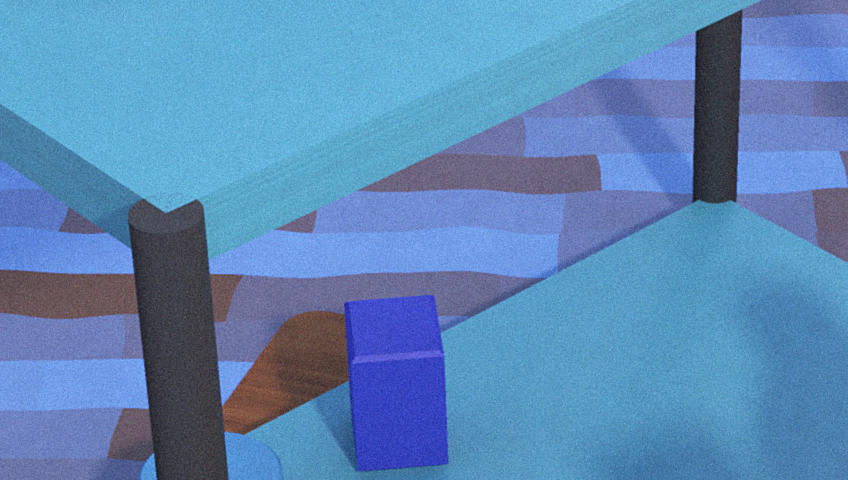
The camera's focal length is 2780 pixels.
**Question:** Width across the block, please. Give it in centimetres.
**Answer:** 2.9 cm

**Question:** Whats the length of the block
Give it in centimetres.
**Answer:** 5.2 cm

**Question:** Camera-to-block range (centimetres)?
**Answer:** 84.0 cm

